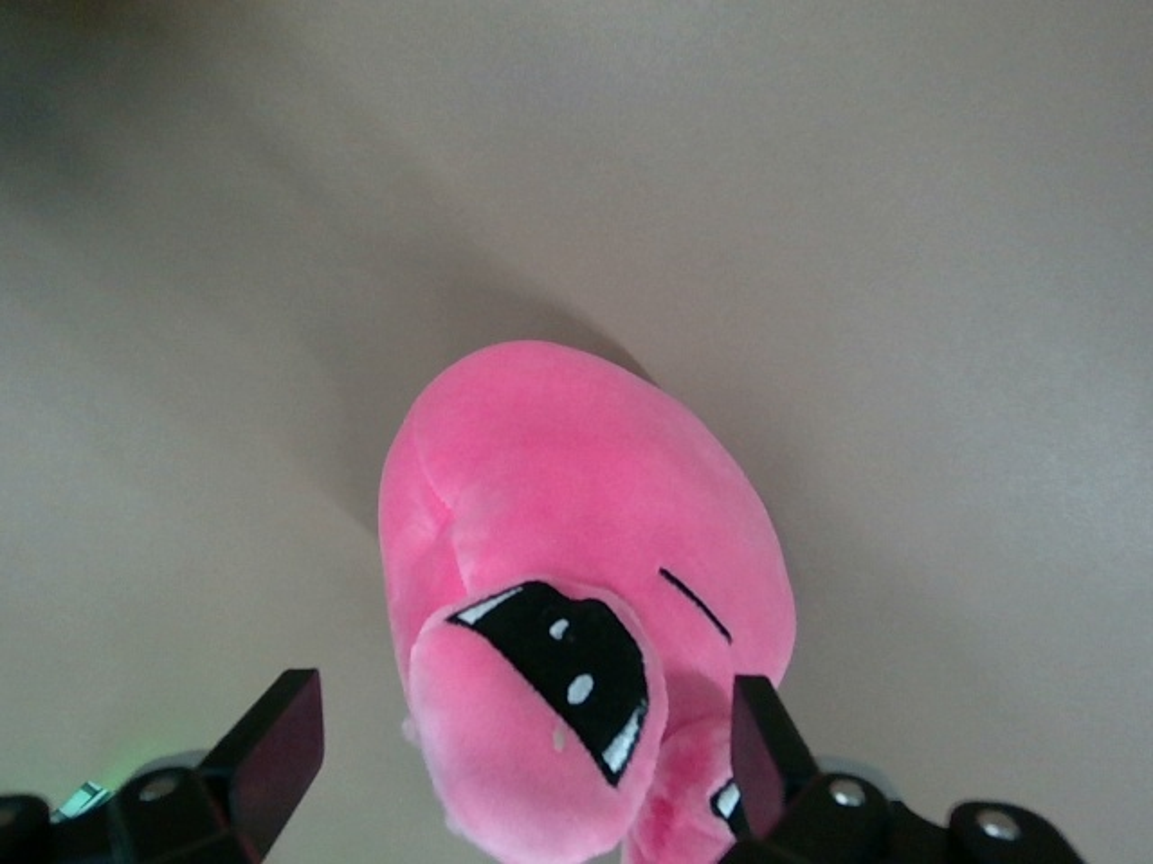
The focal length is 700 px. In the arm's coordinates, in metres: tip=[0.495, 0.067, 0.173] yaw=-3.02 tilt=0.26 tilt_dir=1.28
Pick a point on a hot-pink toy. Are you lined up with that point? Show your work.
Hot-pink toy: at (586, 580)
Where the gripper would land: (534, 688)
Offset right in the picture ≈ 0.009 m
Offset up in the picture ≈ 0.010 m
Picture right, in the arm's axes = (cos(yaw), sin(yaw)) = (cos(-3.02), sin(-3.02)) = (-0.993, -0.121)
Picture up, in the arm's axes = (-sin(yaw), cos(yaw)) = (0.121, -0.993)
Move = offset right × picture right + offset up × picture up = 0.009 × (-0.993, -0.121) + 0.010 × (0.121, -0.993) = (-0.008, -0.011) m
Goal = tip + move = (0.495, 0.067) + (-0.008, -0.011) = (0.487, 0.056) m
Distance to move = √((-0.008)² + (-0.011)²) = 0.014 m
Lined up (within 0.02 m)? 0.014 < 0.02, so yes
